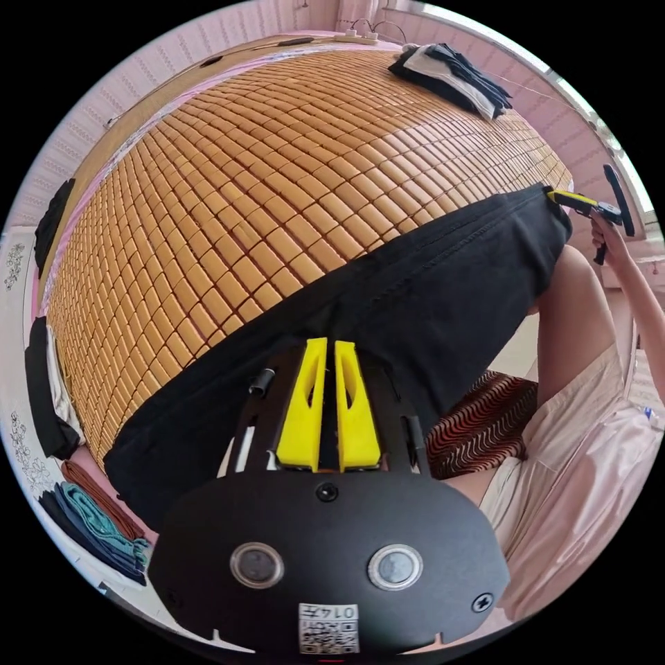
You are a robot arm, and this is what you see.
1. Depth check: which is nearer the camera, the surface at [483, 284] or the surface at [469, 402]?
[A] the surface at [483, 284]
[B] the surface at [469, 402]
[A] the surface at [483, 284]
2. Judging from the image, how far is the surface at [360, 240] from the surface at [228, 305]?
[A] 322 millimeters
[B] 166 millimeters
[B] 166 millimeters
3. the depth at the surface at [228, 305]?
[A] 377 millimeters
[B] 55 millimeters
[C] 104 millimeters
[D] 198 millimeters
[D] 198 millimeters
4. Estimate the camera's range to the surface at [424, 199].
[A] 835 millimeters
[B] 98 millimeters
[C] 201 millimeters
[D] 409 millimeters
[C] 201 millimeters
